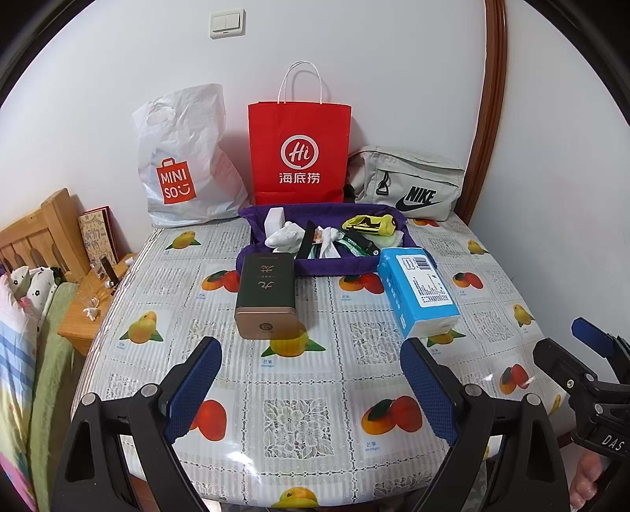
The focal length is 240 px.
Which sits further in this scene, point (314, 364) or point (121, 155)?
point (121, 155)

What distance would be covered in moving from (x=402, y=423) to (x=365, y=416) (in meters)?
0.051

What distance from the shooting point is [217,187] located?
473mm

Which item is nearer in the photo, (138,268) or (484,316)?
(484,316)

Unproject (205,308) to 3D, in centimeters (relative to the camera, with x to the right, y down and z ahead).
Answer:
(-17.2, 5.7, 36.5)

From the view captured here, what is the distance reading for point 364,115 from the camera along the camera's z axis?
557 millimetres

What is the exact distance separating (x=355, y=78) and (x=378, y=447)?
2.523 feet

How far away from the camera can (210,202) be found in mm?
491

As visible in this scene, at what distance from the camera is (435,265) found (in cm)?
47.4

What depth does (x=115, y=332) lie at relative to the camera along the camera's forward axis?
305 millimetres

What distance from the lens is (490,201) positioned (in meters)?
0.637

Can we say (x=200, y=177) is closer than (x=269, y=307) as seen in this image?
No

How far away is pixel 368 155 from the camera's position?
539mm

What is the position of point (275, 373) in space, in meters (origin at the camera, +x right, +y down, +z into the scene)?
(-0.047, 0.130, 0.296)

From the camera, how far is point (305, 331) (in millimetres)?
351

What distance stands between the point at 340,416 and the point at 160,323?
1.004 feet

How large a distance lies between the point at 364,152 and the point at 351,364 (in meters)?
0.492

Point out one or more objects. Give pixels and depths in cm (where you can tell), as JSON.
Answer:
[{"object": "red paper bag", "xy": [299, 154], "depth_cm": 50.5}, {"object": "blue tissue pack", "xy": [419, 294], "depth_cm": 33.6}, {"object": "white Miniso bag", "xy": [181, 158], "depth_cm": 39.7}, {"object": "grey Nike bag", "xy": [410, 185], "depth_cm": 55.7}, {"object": "purple cloth tray", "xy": [331, 266], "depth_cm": 41.7}, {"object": "wooden nightstand", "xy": [73, 322]}]
